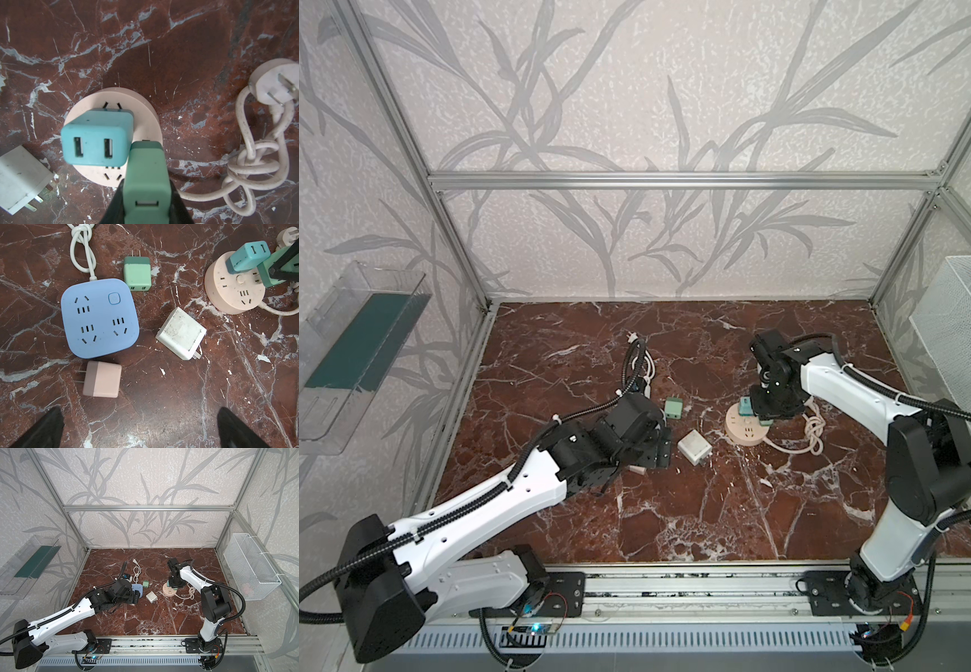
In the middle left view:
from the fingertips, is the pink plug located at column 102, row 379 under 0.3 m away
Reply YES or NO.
YES
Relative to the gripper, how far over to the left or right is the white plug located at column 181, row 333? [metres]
0.061 m right
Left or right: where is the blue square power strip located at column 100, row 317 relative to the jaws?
left
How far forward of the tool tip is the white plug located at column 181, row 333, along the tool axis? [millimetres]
151 mm
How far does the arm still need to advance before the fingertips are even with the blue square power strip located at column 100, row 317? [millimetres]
147 mm
